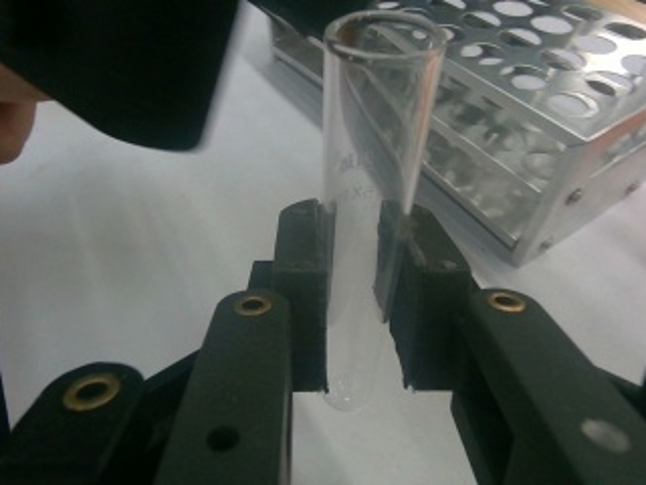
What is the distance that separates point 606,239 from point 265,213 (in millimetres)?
173

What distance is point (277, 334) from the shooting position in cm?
6.6

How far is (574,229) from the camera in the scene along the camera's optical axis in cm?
21.7

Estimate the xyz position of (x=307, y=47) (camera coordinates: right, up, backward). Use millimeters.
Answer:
(-10, 130, -293)

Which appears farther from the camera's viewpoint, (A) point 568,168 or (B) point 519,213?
(B) point 519,213

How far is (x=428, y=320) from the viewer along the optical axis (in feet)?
0.260

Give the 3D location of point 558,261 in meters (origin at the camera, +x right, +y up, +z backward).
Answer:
(0.113, -0.009, -0.210)

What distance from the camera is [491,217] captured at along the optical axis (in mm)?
210

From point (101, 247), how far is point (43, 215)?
46 mm

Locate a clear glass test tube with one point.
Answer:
[374, 164]

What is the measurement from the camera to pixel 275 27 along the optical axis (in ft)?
1.028

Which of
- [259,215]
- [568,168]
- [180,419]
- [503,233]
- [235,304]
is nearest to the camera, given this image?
[180,419]

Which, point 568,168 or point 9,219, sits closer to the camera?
point 568,168

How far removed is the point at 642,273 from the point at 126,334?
236mm

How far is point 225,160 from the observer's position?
0.855 ft

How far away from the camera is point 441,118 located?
21.1cm

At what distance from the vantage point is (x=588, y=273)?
20.5 centimetres

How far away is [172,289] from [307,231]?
0.436ft
